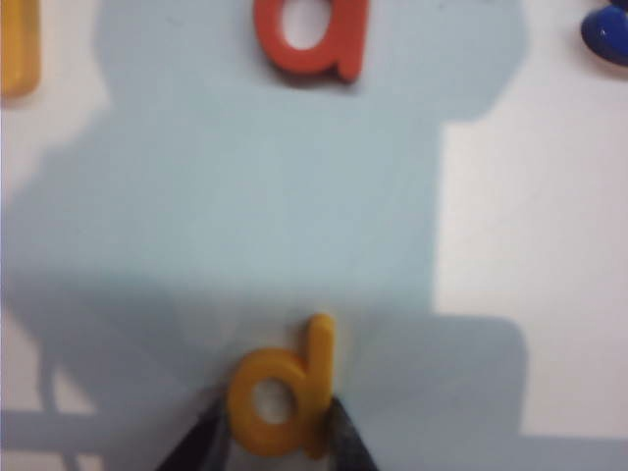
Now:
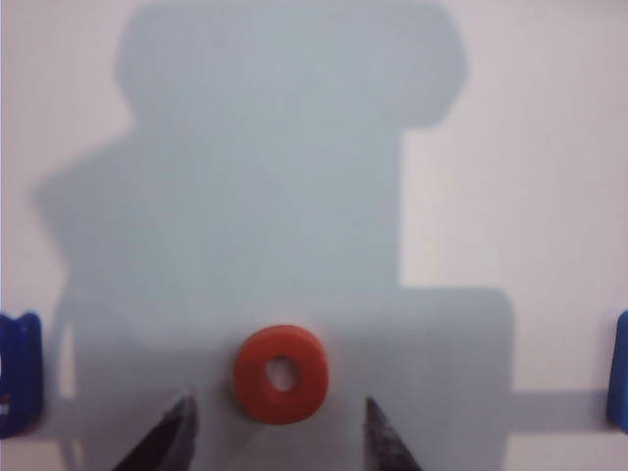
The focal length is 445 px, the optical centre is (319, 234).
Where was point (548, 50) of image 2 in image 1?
out of view
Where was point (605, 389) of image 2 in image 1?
out of view
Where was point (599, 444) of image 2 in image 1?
out of view
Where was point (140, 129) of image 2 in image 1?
out of view
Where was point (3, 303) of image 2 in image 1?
out of view
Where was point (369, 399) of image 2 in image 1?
on the gripper
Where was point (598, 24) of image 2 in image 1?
out of view
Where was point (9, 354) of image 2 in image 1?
out of view
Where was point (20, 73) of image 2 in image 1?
out of view
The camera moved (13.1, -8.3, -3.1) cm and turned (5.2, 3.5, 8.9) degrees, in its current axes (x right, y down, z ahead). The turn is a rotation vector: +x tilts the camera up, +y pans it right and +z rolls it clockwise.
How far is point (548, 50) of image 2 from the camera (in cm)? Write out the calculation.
In image 1: out of view, so can't triangulate
Estimated depth ≈ 11.1 cm
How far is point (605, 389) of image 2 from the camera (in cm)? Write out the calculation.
In image 1: out of view, so can't triangulate
Estimated depth ≈ 12.2 cm
